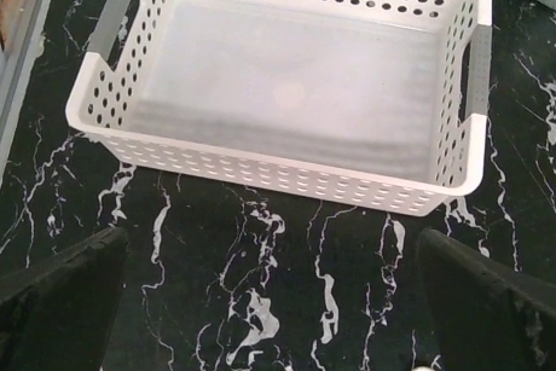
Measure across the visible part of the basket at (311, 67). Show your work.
Physical span: about 29.9 cm
Opposite edges: (95, 29), (486, 95)
Apparent span = sqrt((486 - 95)^2 + (95 - 29)^2) = 397 px
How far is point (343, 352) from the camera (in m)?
0.358
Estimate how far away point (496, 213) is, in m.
0.394
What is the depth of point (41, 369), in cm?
9.7
